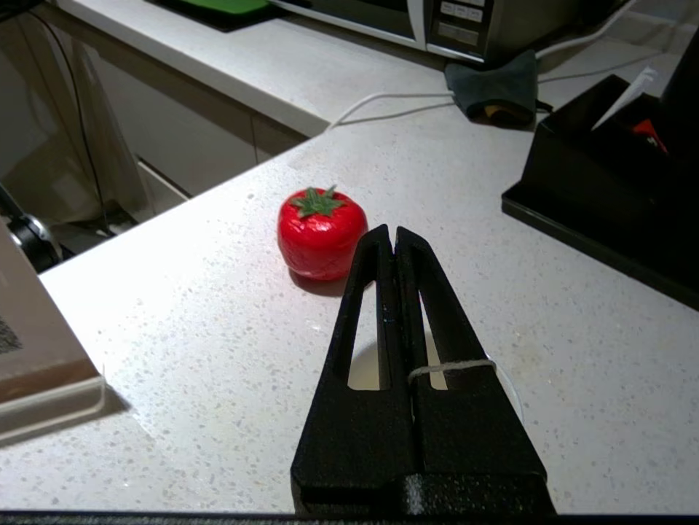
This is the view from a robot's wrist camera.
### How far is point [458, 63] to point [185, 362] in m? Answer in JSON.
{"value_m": 0.579}

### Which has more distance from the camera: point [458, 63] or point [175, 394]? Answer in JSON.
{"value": "point [458, 63]"}

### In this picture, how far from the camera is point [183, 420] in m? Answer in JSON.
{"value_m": 0.314}

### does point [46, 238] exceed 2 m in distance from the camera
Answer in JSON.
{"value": false}

